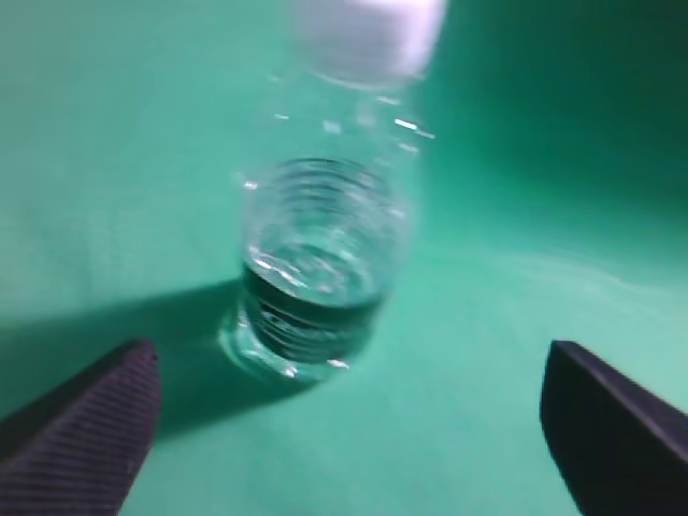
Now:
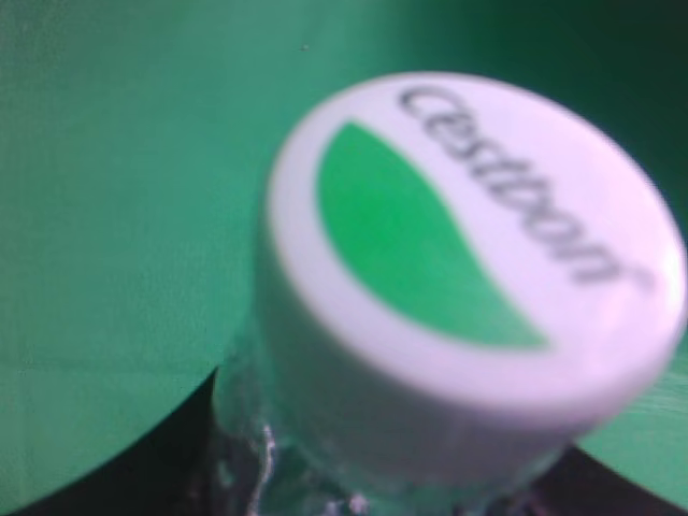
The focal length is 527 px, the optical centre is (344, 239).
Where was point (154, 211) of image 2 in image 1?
[211, 102]
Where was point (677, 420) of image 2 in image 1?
[602, 307]
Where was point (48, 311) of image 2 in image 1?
[126, 161]
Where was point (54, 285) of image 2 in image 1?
[131, 143]
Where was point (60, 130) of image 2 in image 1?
[139, 31]
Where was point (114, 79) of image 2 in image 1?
out of view
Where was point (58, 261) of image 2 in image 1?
[134, 127]
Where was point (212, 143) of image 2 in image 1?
[261, 58]
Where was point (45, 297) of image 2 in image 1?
[124, 151]
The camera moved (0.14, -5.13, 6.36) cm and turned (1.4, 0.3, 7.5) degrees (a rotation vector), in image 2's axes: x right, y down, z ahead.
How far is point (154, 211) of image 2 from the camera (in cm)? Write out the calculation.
In image 1: (211, 102)
Lens distortion: small
Corrected for the turn = (211, 102) rotated by (-1.4, -0.3, -7.5) degrees = (193, 134)
Disparity in y = 134 - 211 = -77 px
Pixels from centre = 134 - 239 = -105 px
Depth = (focal length · move down - pixels from centre · move ahead) / disparity = (527 · (-5.13) - (-105) · 6.36) / (-77) = (-2703.51 - (-667.8)) / (-77) = -2035.71 / (-77) = 26.4 cm
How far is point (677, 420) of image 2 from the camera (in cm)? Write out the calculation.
In image 1: (602, 307)
Lens distortion: small
Corrected for the turn = (602, 307) rotated by (-1.4, -0.3, -7.5) degrees = (607, 286)
Disparity in y = 286 - 420 = -134 px
Pixels from centre = 286 - 239 = 47 px
Depth = (focal length · move down - pixels from centre · move ahead) / disparity = (527 · (-5.13) - 47 · 6.36) / (-134) = (-2703.51 - 298.92) / (-134) = -3002.43 / (-134) = 22.4 cm
